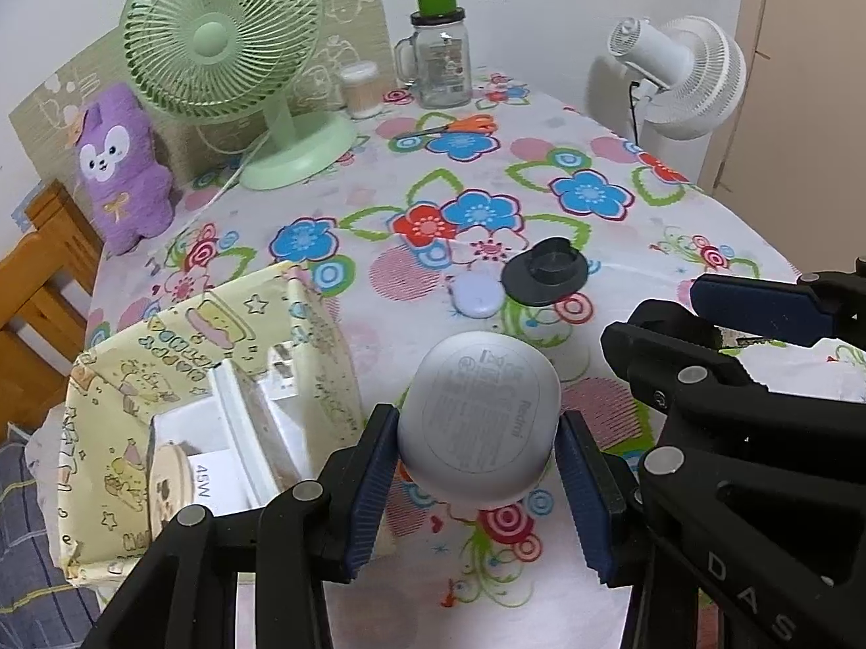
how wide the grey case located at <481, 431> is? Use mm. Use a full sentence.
Edge to edge, the grey case located at <481, 431> spans 43 mm.
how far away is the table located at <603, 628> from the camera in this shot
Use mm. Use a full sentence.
The range from the camera to the table located at <603, 628> is 166 mm.
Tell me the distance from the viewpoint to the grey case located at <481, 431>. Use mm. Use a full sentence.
The photo places the grey case located at <481, 431> at a depth of 105 mm.
